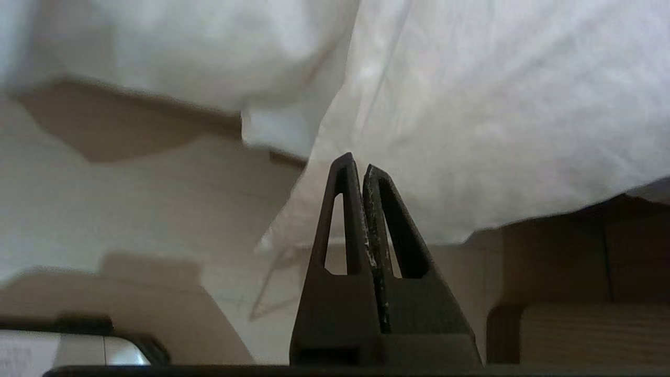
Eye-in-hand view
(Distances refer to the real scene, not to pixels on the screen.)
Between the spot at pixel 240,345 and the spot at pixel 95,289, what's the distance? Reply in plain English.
It comes to 253 millimetres.
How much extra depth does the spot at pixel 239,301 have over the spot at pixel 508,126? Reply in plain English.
That's about 396 millimetres.
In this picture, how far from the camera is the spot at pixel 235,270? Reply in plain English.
About 597 millimetres.
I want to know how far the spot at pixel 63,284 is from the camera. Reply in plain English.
The camera is 538 millimetres from the spot at pixel 63,284.
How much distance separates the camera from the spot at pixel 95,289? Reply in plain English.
Approximately 546 millimetres.
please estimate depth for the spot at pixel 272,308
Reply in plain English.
Its depth is about 600 millimetres.
